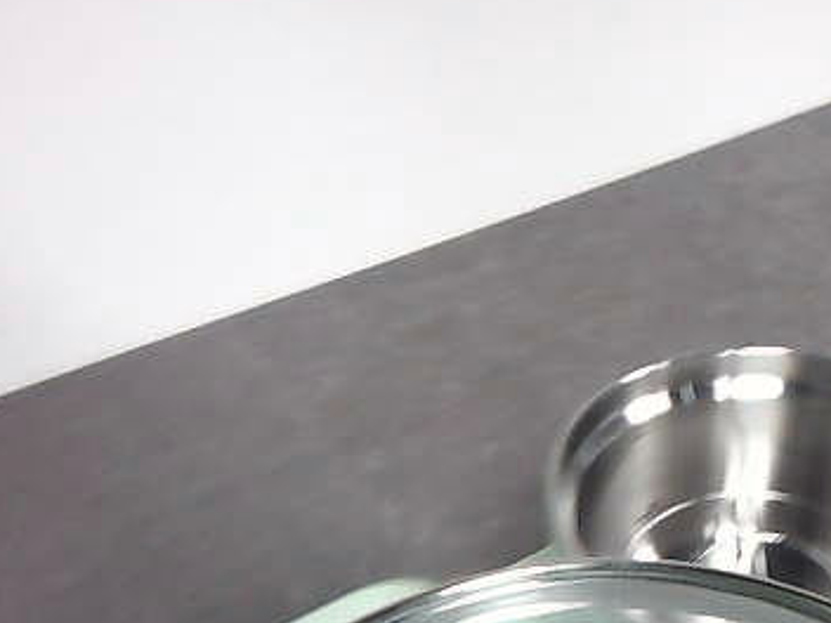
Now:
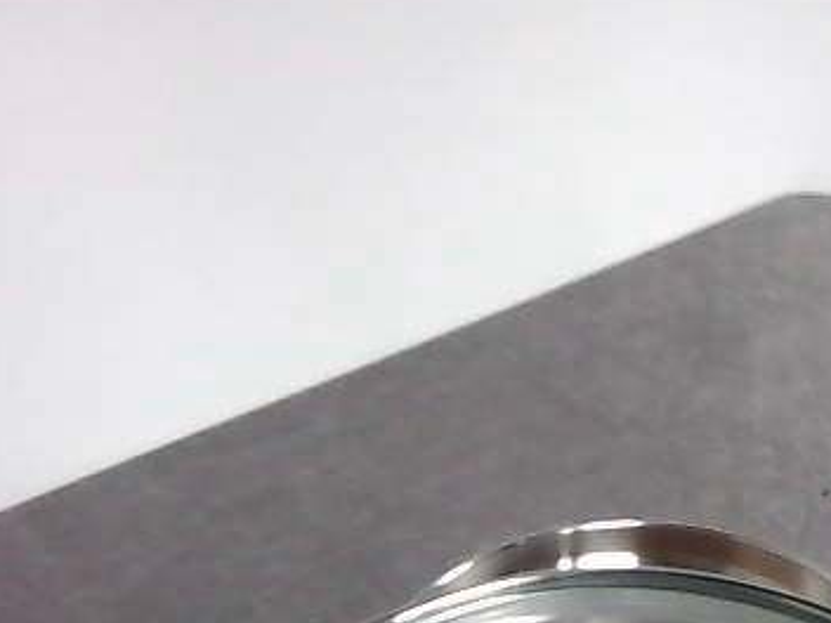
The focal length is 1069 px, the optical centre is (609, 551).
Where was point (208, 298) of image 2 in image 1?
[400, 139]
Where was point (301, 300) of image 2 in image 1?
[477, 146]
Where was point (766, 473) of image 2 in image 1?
out of view
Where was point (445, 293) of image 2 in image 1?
[604, 148]
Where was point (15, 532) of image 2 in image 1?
[231, 338]
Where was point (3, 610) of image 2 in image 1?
[226, 402]
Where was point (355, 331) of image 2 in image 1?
[521, 179]
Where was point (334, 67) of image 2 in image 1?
out of view
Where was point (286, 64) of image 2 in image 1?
out of view
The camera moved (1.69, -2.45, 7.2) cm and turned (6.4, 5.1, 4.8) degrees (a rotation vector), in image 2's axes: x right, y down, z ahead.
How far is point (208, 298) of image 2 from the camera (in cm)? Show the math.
In image 1: (400, 139)
Lens distortion: small
Corrected for the turn = (400, 139) rotated by (-6.4, -5.1, -4.8) degrees = (280, 286)
Parallax in x = 280 − 208 = 72 px
Pixels from centre = 280 − 609 = -329 px
Depth = (focal length × move right − pixels from centre × move ahead) / parallax = (1069 × 1.69 − (-329) × 7.2) / 72 = (1806.61 − (-2368.8)) / 72 = 4175.41 / 72 = 58.0 cm
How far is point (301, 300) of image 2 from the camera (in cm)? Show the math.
In image 1: (477, 146)
Lens distortion: small
Corrected for the turn = (477, 146) rotated by (-6.4, -5.1, -4.8) degrees = (357, 288)
Parallax in x = 357 − 301 = 56 px
Pixels from centre = 357 − 609 = -252 px
Depth = (focal length × move right − pixels from centre × move ahead) / parallax = (1069 × 1.69 − (-252) × 7.2) / 56 = (1806.61 − (-1814.4)) / 56 = 3621.01 / 56 = 64.7 cm
